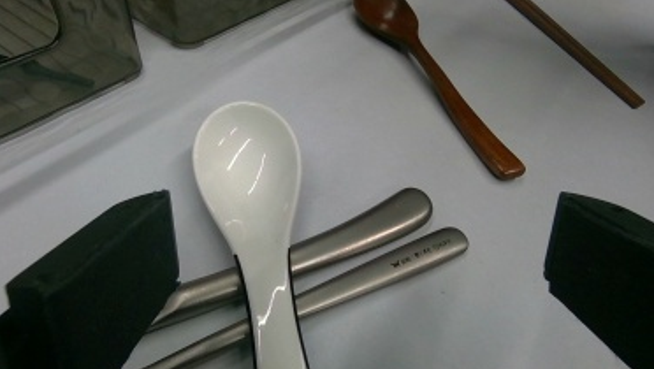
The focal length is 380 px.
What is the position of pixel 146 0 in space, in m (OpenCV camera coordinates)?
(-0.099, -0.101, 0.207)

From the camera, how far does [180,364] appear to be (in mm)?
115

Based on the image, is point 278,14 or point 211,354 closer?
point 211,354

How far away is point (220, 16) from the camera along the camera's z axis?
0.222 meters

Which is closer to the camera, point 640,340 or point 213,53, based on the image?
point 640,340

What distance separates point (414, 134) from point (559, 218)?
0.126 meters

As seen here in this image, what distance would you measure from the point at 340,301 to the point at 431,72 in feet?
0.495

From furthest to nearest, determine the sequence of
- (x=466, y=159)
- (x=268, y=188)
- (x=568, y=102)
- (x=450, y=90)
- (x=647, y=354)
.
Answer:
(x=568, y=102) > (x=450, y=90) > (x=466, y=159) > (x=268, y=188) > (x=647, y=354)

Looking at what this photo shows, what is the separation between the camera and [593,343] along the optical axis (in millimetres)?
141

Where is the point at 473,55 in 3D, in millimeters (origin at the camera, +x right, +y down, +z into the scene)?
(102, -90, 263)

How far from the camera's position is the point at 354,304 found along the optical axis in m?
0.137

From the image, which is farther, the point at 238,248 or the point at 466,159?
the point at 466,159

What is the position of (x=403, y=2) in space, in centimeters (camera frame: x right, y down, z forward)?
(5.4, -12.8, 26.5)

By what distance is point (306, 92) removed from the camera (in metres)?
0.210

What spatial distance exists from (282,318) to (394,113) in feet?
0.437

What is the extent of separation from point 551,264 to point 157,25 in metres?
0.225

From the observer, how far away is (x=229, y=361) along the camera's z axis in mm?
120

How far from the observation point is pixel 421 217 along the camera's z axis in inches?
6.30

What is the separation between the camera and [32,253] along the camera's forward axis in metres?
0.132

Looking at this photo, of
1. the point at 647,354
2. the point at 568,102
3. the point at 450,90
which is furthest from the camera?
the point at 568,102

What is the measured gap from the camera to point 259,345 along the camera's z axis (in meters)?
0.110

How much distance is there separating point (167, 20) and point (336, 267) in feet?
0.539

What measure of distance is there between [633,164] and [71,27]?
0.290 meters
